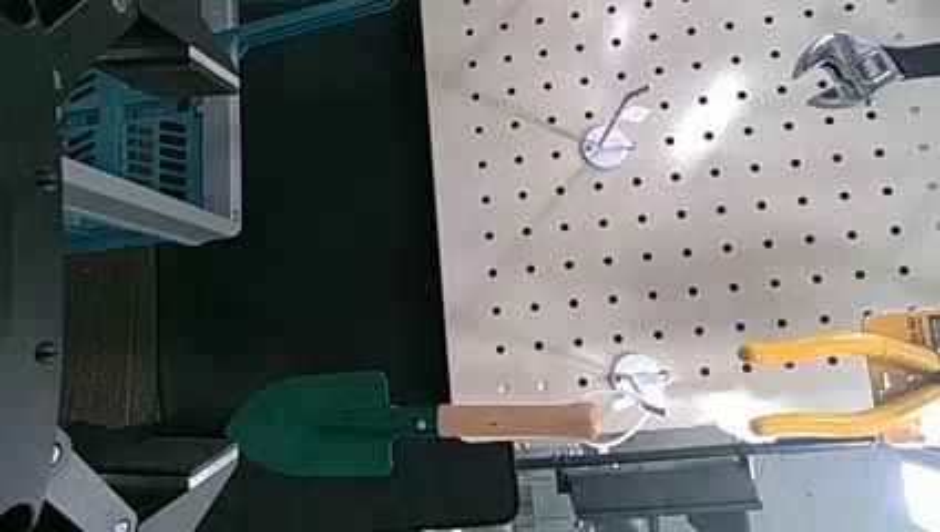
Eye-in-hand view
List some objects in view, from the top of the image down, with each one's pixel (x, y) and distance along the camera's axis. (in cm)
- adjustable wrench: [859, 67]; 26.7 cm
- blue plastic crate: [147, 140]; 31.1 cm
- white pegboard: [612, 178]; 36.5 cm
- yellow handled pliers: [901, 413]; 24.6 cm
- green garden trowel: [349, 424]; 27.5 cm

